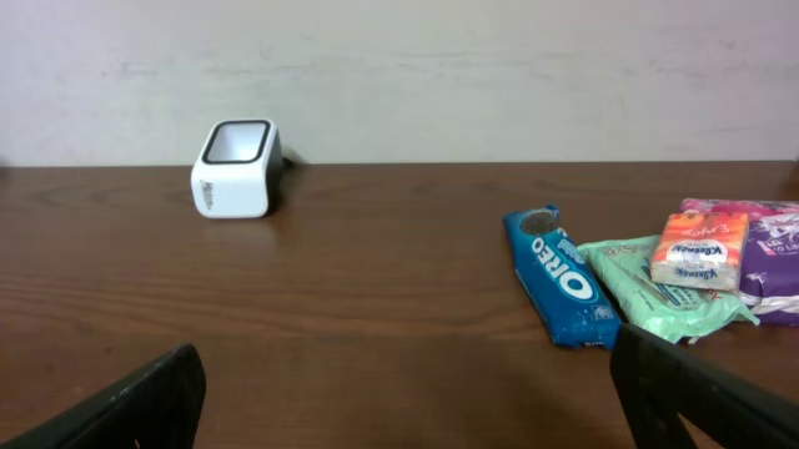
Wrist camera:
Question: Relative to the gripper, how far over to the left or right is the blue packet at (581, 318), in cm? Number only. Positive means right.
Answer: 13.6

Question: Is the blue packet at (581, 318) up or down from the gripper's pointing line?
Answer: down

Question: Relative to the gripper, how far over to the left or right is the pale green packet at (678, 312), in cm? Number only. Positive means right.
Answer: 20.5

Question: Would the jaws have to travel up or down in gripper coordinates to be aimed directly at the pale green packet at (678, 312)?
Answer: down

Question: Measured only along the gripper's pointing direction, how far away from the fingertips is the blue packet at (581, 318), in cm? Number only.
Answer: 17.1

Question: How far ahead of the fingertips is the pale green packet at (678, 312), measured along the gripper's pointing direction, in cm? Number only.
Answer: 16.9

